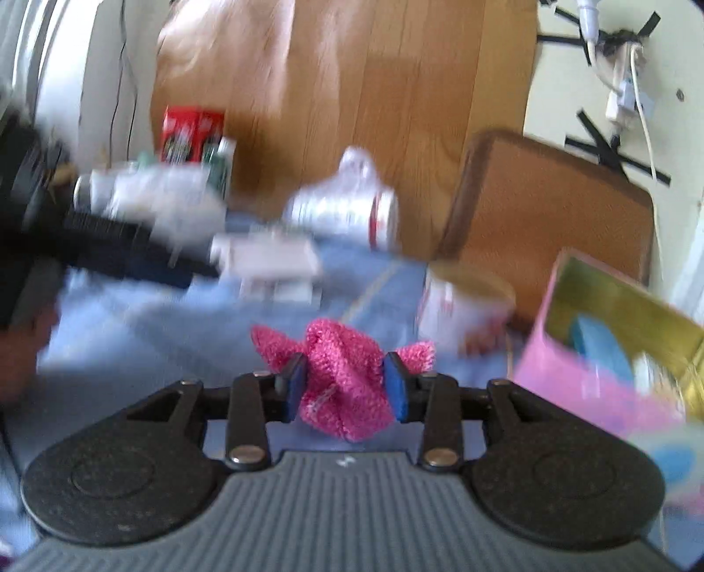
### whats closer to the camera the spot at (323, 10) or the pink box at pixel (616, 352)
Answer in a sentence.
Measured from the camera, the closer of the spot at (323, 10) and the pink box at pixel (616, 352) is the pink box at pixel (616, 352).

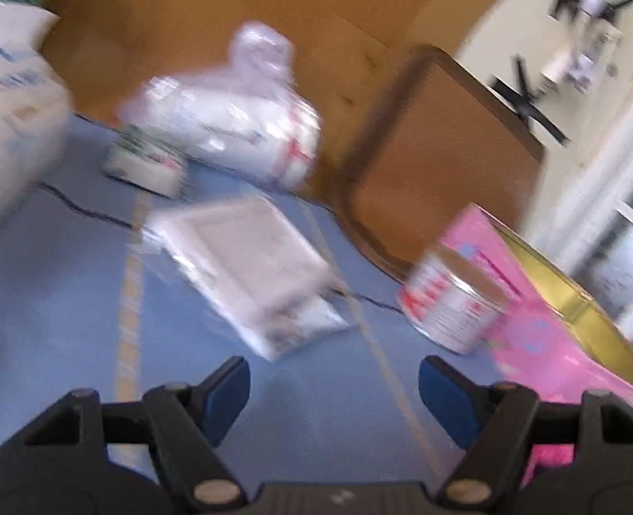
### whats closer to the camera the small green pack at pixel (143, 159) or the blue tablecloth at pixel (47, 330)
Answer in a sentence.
Measured from the camera, the closer of the small green pack at pixel (143, 159) and the blue tablecloth at pixel (47, 330) is the blue tablecloth.

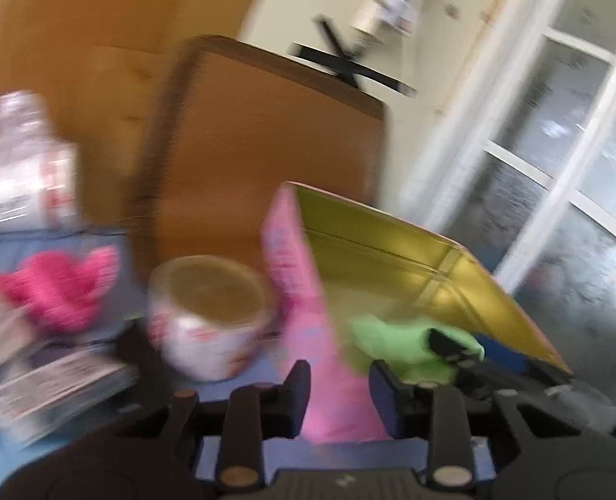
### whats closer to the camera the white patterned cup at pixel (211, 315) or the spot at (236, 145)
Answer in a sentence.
Measured from the camera, the closer of the white patterned cup at pixel (211, 315) and the spot at (236, 145) is the white patterned cup at pixel (211, 315).

